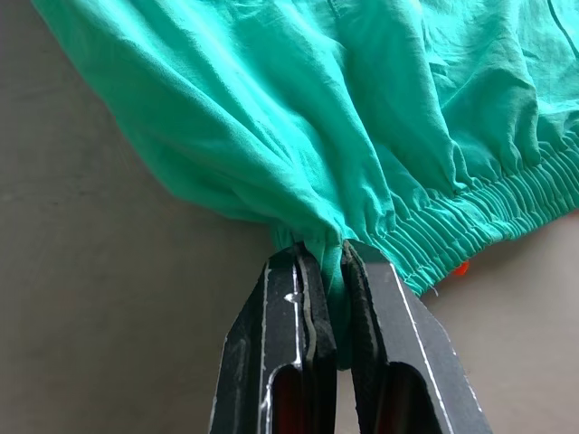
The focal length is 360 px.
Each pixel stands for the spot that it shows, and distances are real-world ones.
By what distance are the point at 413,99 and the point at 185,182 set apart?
0.256 ft

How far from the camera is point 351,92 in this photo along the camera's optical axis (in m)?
0.12

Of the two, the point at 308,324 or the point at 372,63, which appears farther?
the point at 372,63

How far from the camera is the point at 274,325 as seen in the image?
0.211ft

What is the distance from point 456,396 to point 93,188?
128mm

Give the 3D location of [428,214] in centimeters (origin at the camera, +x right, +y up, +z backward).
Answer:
(4.4, 0.0, -11.1)

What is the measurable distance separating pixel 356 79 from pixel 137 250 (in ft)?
0.31

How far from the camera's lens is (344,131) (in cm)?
10.9

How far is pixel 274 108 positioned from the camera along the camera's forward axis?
0.10 metres

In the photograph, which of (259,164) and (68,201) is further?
(68,201)

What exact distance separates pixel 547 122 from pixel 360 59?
75 millimetres

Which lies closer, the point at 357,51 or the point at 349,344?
the point at 349,344

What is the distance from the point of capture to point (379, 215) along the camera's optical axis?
0.11 m

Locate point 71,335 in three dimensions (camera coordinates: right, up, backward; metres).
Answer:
(-0.068, -0.037, -0.111)

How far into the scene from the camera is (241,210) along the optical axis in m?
0.10

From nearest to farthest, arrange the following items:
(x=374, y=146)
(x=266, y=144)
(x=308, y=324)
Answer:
(x=308, y=324) → (x=266, y=144) → (x=374, y=146)

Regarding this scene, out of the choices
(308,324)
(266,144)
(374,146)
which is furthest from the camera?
(374,146)

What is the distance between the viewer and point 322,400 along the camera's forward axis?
0.207 feet

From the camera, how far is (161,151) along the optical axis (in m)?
0.10

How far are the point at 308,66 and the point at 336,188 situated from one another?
38mm

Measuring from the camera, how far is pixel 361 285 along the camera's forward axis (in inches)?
2.87

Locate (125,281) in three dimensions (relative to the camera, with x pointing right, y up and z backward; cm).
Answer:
(-5.3, -2.2, -11.7)

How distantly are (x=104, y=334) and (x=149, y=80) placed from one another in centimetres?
7.8
